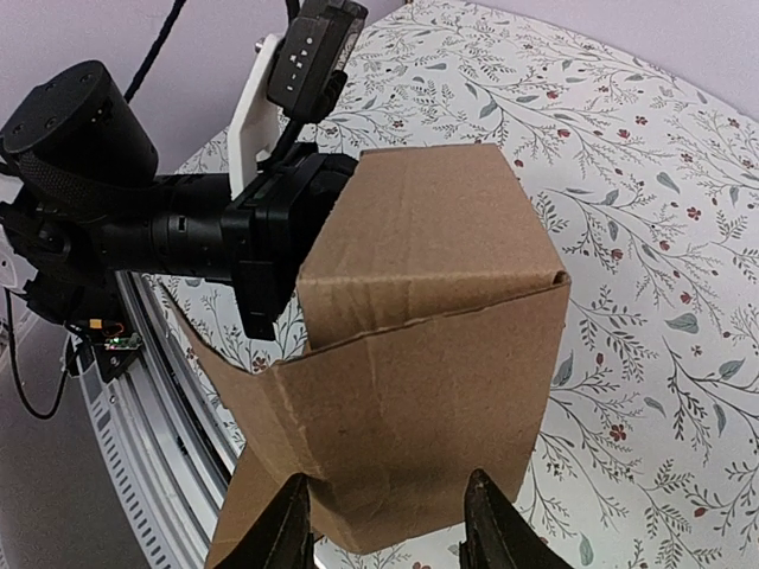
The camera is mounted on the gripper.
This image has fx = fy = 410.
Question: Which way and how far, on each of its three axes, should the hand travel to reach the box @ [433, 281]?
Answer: right by 10 millimetres, up by 52 millimetres, forward by 12 millimetres

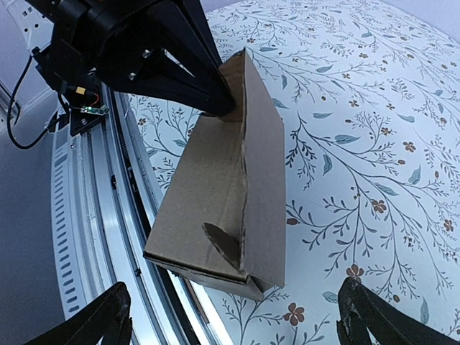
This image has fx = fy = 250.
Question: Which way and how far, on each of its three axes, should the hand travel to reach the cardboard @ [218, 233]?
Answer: left by 7 millimetres, up by 11 millimetres, forward by 30 millimetres

